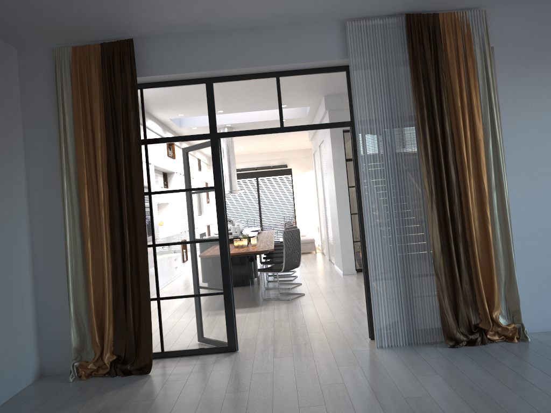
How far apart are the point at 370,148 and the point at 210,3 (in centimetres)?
189

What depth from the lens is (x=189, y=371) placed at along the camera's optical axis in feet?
13.7

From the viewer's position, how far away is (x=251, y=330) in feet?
17.7

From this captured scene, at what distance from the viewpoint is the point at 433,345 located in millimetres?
4309

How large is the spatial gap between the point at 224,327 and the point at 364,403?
5.92 ft

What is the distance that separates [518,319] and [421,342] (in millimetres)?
897

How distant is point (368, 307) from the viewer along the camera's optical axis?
4.65 m

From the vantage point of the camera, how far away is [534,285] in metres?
4.44

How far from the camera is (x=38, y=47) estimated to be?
177 inches

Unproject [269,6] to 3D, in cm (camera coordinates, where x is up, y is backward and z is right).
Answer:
(160, -406, -5)

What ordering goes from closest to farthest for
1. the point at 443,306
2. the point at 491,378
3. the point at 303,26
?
the point at 491,378 < the point at 443,306 < the point at 303,26

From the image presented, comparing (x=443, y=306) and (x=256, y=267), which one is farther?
(x=256, y=267)

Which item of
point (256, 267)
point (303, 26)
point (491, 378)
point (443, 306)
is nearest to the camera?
point (491, 378)

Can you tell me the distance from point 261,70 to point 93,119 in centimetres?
165

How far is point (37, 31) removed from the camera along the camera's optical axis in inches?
163

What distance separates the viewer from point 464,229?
4.36 meters

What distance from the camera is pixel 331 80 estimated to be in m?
4.72

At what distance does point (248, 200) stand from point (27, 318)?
528 inches

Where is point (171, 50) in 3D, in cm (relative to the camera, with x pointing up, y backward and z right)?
(136, -451, -98)

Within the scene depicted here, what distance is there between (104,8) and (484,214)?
3.70m

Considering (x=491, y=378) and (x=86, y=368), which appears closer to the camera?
(x=491, y=378)

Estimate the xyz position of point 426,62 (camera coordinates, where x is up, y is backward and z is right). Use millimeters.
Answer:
(1208, -4364, 1381)

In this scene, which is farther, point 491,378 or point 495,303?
point 495,303
